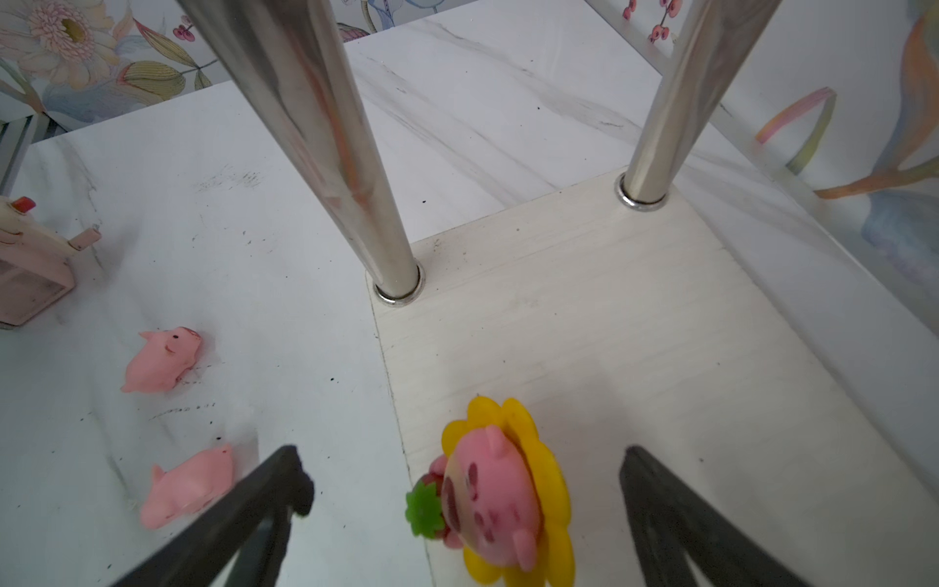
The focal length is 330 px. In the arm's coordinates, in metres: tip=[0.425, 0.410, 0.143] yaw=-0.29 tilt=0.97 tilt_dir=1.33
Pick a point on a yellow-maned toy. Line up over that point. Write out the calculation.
Yellow-maned toy: pixel (488, 493)
Going straight down, the gripper lands at: (456, 465)
Offset right in the image ~ 0.010 m
Offset up in the image ~ -0.008 m
Image right, in the arm's axes = (cos(yaw), sin(yaw)) = (cos(-0.29), sin(-0.29)) = (0.958, -0.286)
Image up, in the arm's axes = (-sin(yaw), cos(yaw)) = (0.286, 0.958)
Move = offset right * image right + offset up * image up = 0.010 * (0.958, -0.286) + (-0.008) * (0.286, 0.958) = (0.007, -0.011) m
New position = tip + move = (0.425, 0.410) + (0.007, -0.011) = (0.432, 0.399) m
Distance to move = sqrt(0.007**2 + (-0.011)**2) = 0.013 m
Already lined up (within 0.02 m)? 0.013 < 0.02, so yes
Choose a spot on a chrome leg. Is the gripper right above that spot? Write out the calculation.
Chrome leg: pixel (356, 152)
Going straight down, the gripper lands at: (456, 465)
Offset right in the image ~ -0.029 m
Offset up in the image ~ 0.082 m
Image right, in the arm's axes = (cos(yaw), sin(yaw)) = (cos(-0.29), sin(-0.29)) = (0.958, -0.286)
Image up, in the arm's axes = (-sin(yaw), cos(yaw)) = (0.286, 0.958)
Move = offset right * image right + offset up * image up = -0.029 * (0.958, -0.286) + 0.082 * (0.286, 0.958) = (-0.004, 0.087) m
New position = tip + move = (0.425, 0.410) + (-0.004, 0.087) = (0.421, 0.497) m
Distance to move = sqrt((-0.004)**2 + 0.087**2) = 0.087 m
Lined up (within 0.02 m)? 0.087 >= 0.02, so no
